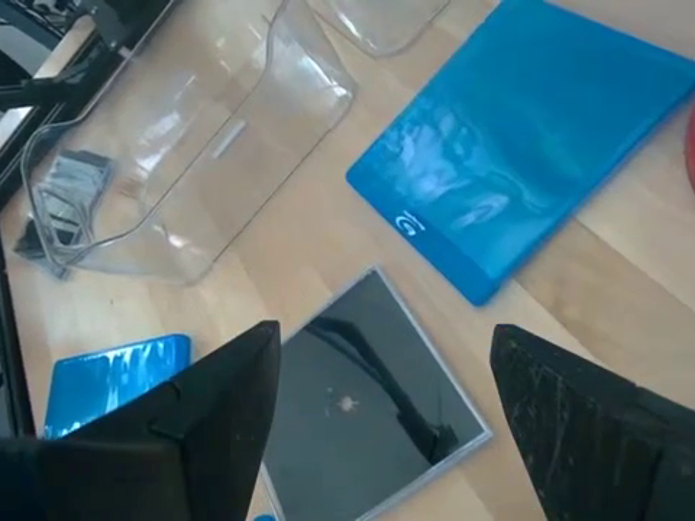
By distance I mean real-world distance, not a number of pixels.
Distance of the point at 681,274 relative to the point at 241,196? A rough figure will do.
288mm
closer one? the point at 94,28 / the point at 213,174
the point at 213,174
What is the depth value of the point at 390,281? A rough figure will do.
312mm
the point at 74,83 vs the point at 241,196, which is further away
the point at 74,83
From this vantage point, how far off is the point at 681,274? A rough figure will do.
233mm
